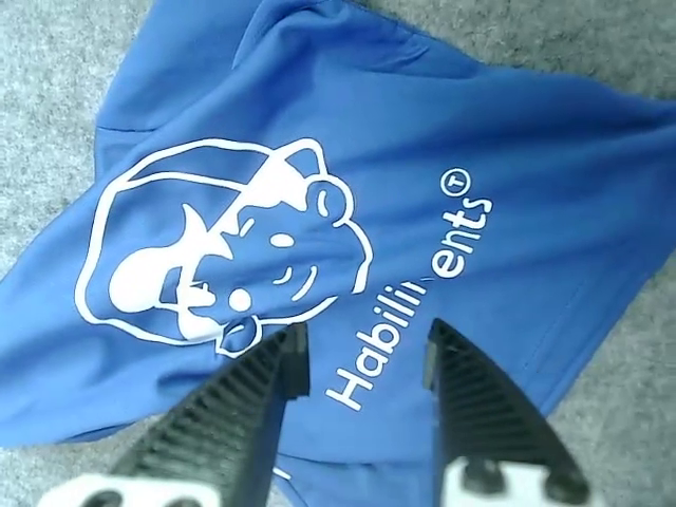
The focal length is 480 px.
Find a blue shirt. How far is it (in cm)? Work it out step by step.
Position in the image: (316, 128)
Endpoints: (73, 202), (619, 315)
Size in the image = sqrt((619 - 73)**2 + (315 - 202)**2) = 558 px
Real size ~ 24.8 cm
Distance from the camera = focal length * real size / size in the image = 480 * 24.8 / 558 = 21.3 cm
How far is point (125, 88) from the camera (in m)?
0.211
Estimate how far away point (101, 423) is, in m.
0.222
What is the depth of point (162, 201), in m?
0.216
